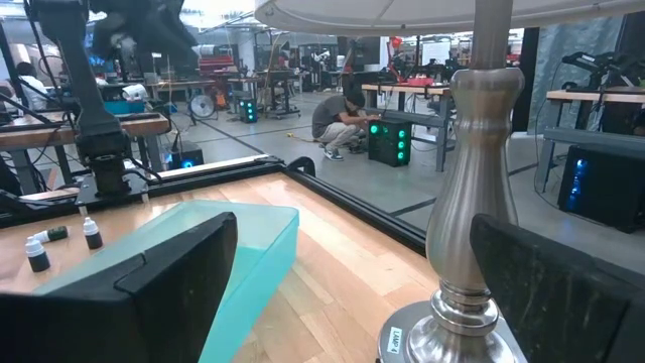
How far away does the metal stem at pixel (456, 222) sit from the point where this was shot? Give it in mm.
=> 210 mm or so.
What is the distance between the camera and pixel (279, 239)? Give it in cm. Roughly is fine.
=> That's 39 cm.
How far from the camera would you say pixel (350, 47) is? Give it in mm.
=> That's 4604 mm.
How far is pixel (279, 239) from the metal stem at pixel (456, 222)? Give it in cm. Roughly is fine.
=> roughly 23 cm
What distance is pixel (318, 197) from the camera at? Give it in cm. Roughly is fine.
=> Depth: 67 cm.
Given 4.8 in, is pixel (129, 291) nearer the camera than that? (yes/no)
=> Yes.
